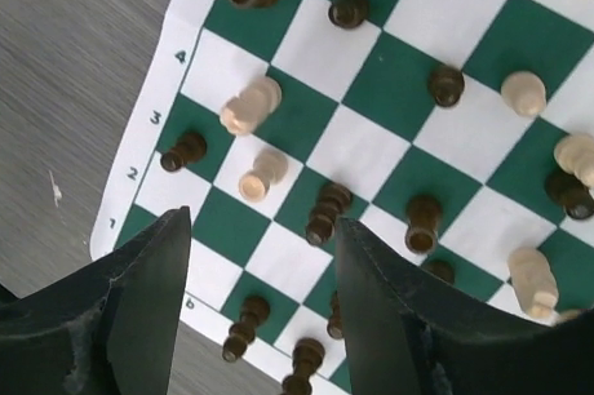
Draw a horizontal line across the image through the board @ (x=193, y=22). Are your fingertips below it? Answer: yes
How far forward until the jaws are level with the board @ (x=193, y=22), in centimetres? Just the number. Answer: 12.2
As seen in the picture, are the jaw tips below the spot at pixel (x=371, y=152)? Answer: yes
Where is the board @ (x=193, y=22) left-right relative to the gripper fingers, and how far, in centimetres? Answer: left by 3.4
